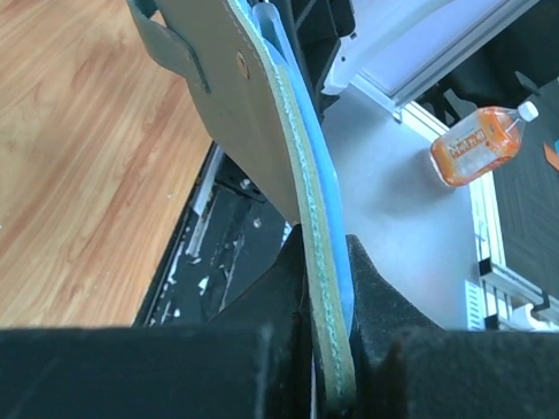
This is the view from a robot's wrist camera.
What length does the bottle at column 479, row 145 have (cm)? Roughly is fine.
20 cm
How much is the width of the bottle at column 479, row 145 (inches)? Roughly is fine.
4 in
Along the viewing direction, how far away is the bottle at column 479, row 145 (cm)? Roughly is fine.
87 cm
